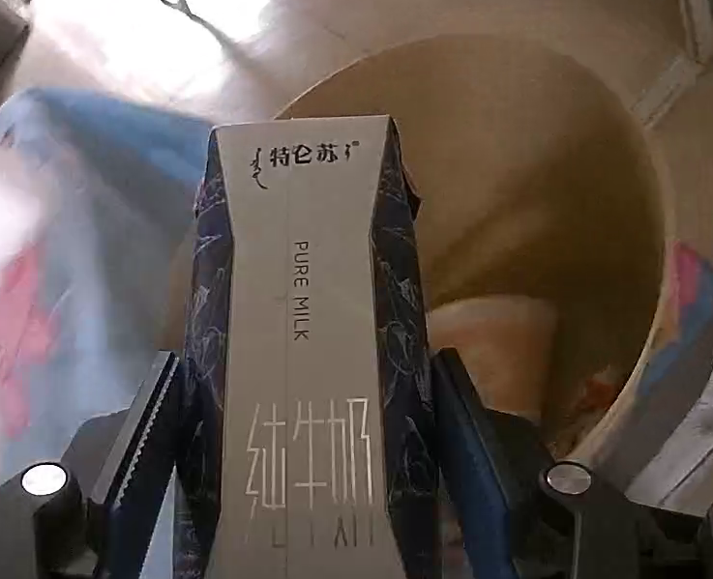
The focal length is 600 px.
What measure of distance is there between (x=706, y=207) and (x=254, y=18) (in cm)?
143.4

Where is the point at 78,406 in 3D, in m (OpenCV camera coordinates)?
(-0.105, 0.047, 0.207)

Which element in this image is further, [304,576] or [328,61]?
[328,61]

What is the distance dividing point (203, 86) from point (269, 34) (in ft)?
0.84

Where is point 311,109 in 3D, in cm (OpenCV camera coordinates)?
(-1.9, -7.8, 25.0)

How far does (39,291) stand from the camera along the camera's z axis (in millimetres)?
258

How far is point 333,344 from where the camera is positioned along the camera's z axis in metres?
0.11

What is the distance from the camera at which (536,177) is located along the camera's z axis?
0.27 metres

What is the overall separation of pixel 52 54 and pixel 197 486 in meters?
3.30

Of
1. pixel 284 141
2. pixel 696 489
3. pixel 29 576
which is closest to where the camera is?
pixel 29 576

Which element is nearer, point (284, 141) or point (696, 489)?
point (284, 141)

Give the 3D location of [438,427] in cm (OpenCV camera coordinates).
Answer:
(1.6, 2.7, 11.5)

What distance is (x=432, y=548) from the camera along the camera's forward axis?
0.332ft

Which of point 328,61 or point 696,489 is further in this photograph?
point 328,61

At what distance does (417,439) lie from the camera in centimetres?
11.1

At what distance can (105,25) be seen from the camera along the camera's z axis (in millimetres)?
2418

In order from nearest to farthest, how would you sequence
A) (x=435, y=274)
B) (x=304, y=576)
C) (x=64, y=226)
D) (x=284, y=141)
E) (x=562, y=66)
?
(x=304, y=576) → (x=284, y=141) → (x=562, y=66) → (x=64, y=226) → (x=435, y=274)

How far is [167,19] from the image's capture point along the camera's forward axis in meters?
2.04

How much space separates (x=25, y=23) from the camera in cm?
336.9

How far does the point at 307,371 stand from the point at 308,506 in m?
0.03

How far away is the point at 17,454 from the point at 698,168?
0.89m

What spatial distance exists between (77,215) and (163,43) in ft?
6.42

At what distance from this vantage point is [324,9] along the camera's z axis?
1.49 metres
